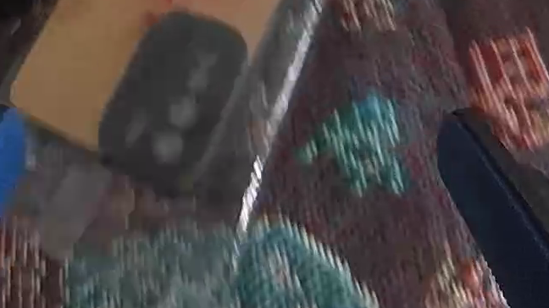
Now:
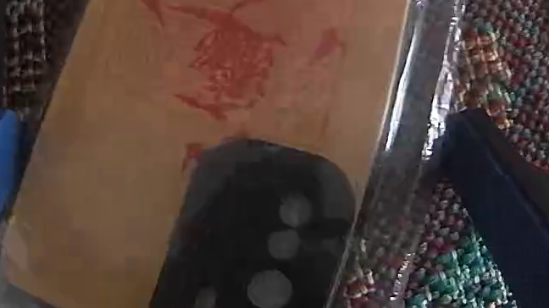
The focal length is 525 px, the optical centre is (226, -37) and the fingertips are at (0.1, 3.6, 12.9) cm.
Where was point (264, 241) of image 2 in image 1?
[185, 76]
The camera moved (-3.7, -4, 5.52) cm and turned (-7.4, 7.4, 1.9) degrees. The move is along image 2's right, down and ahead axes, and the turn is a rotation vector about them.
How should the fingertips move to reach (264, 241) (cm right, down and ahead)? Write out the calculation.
Same point in image 1: (185, 76)
Lens distortion: too large to triangulate
Depth ≈ 9.1 cm
Right of the camera ≈ 0.7 cm
Down from the camera ≈ 5.4 cm
Offset = (right, down, depth) − fingertips = (0.7, 5.4, 9.1) − (0.1, 3.6, 12.9) = (0.6, 1.8, -3.8) cm
Would closing now pinch that exact spot? maybe
